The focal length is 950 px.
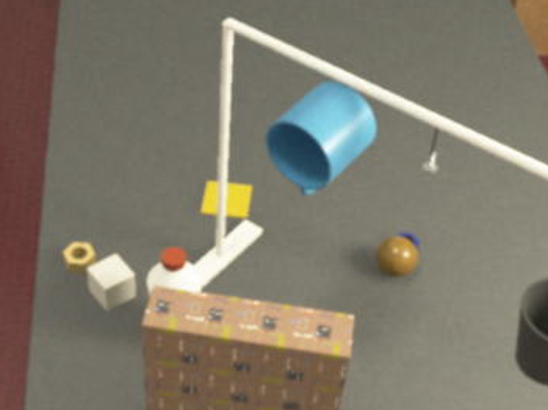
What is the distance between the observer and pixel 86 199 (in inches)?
55.77

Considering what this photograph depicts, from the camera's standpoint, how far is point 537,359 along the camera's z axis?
3.142 feet

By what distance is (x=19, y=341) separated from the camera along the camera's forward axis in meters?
2.057

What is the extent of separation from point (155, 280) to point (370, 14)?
0.865m

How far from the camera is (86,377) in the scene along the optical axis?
1.186 meters

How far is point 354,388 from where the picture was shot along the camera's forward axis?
47.41 inches

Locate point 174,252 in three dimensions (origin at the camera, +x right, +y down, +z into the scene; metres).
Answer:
(-0.121, 0.058, 1.151)

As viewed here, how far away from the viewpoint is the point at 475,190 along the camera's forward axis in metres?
1.487

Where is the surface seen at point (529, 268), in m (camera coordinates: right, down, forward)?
(0.362, 0.091, 1.375)

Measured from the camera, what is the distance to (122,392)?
1.175 metres

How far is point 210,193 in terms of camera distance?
1439mm

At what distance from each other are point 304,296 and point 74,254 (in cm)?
32.9
